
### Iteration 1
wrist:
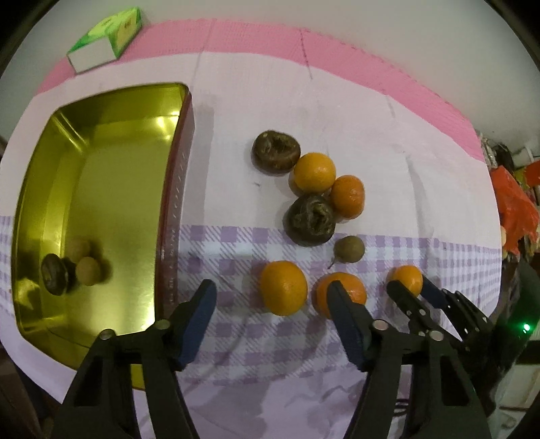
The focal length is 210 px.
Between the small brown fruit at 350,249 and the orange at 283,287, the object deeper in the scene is the small brown fruit.
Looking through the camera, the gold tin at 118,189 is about 149 mm away.
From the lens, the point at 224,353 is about 145 mm away.
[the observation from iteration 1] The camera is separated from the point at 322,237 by 162 mm.
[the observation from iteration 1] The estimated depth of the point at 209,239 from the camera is 160 mm.

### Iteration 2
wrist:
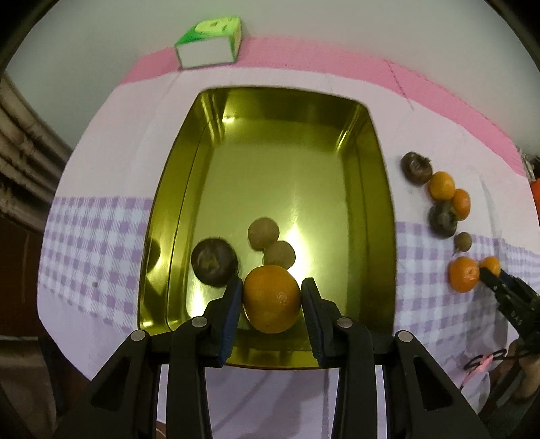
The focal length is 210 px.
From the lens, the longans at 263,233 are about 157 mm away.

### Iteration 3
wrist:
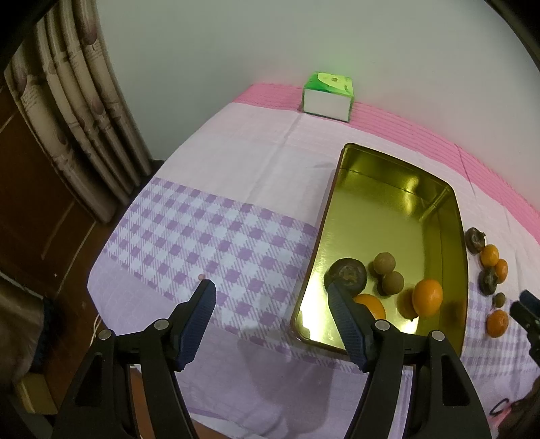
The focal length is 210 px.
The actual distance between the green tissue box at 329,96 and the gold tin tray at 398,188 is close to 209 mm.
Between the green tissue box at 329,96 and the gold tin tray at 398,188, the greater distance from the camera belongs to the green tissue box.
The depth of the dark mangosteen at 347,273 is 175 mm.
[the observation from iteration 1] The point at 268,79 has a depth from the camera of 206 mm.
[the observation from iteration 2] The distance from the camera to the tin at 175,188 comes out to 162 mm.
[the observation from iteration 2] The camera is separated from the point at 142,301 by 113 mm.
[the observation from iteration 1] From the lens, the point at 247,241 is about 166 mm away.
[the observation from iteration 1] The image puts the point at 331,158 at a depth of 200 mm.
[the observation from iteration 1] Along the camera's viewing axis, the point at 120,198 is 148 mm out.
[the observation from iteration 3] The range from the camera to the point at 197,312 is 85 mm.
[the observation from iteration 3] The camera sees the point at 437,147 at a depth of 325 mm.
